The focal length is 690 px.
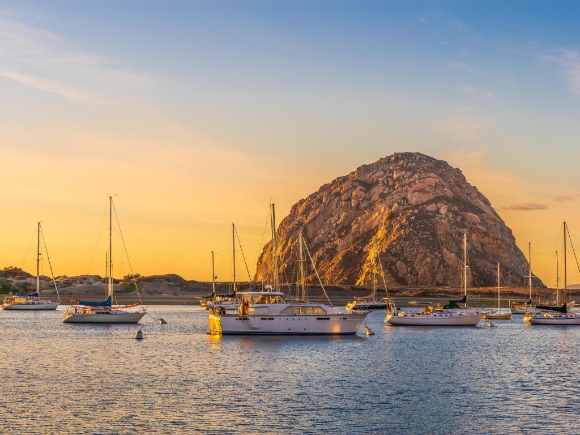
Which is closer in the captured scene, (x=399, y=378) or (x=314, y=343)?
(x=399, y=378)

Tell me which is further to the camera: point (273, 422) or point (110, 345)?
point (110, 345)

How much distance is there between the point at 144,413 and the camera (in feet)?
116

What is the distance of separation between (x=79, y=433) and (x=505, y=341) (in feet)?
195

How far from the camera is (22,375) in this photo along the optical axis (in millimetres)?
48812

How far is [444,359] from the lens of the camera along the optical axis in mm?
59781

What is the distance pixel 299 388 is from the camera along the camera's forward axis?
43.7 m

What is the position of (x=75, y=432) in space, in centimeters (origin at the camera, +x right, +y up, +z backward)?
(-967, -967, -3095)

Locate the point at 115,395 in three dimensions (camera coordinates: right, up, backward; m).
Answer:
(-10.25, -10.45, -40.38)

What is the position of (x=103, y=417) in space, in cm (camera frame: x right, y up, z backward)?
(-924, -991, -3406)

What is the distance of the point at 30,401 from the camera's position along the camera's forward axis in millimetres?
38125

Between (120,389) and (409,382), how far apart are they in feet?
62.4

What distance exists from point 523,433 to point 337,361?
27183 mm

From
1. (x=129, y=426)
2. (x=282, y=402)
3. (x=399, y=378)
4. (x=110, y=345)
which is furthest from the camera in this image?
(x=110, y=345)

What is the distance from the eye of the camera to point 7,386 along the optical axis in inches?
1727

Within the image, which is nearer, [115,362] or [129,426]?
[129,426]

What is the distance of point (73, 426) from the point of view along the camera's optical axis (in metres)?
32.0

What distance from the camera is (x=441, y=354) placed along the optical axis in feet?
210

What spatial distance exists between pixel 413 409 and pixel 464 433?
18.2 feet

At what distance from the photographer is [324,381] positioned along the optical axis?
4659cm

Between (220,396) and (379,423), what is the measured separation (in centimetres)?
1084

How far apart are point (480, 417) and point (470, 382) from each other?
12.2 meters

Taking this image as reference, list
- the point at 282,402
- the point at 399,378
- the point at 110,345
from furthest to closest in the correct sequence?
the point at 110,345 → the point at 399,378 → the point at 282,402
